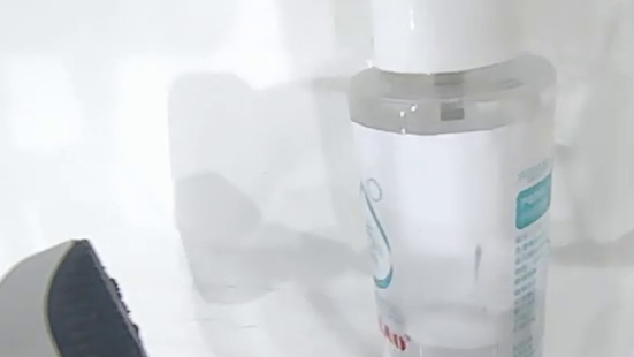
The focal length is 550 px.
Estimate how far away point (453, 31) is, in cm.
9.1
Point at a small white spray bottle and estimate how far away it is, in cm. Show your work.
Location: (448, 109)
Endpoints: (350, 100), (552, 107)
Apparent size = √((552 − 350)² + (107 − 100)²) = 202 px
Actual size ≈ 3.7 cm
Distance from the camera = focal length × actual size / apparent size = 550 × 3.7 / 202 = 10.1 cm
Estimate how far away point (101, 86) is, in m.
0.12
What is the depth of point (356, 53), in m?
0.12
